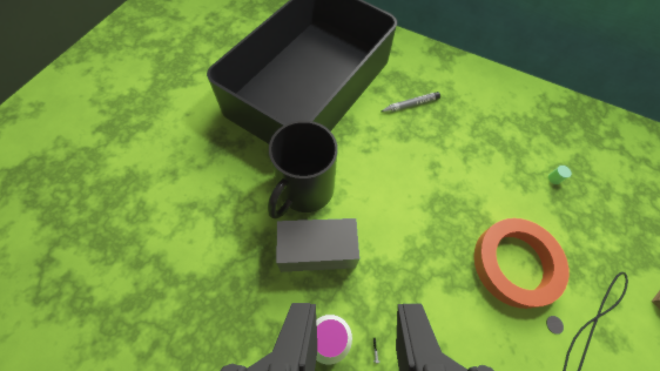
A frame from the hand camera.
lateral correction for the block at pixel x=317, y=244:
left 45 mm
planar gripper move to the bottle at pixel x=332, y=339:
left 19 mm, then down 113 mm
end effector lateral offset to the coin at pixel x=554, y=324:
right 250 mm
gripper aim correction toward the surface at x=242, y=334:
left 131 mm, then down 181 mm
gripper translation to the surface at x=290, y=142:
left 84 mm, then up 22 mm, then forward 308 mm
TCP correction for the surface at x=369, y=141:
right 21 mm, then up 7 mm
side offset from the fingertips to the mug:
left 76 mm
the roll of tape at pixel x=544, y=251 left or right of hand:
right
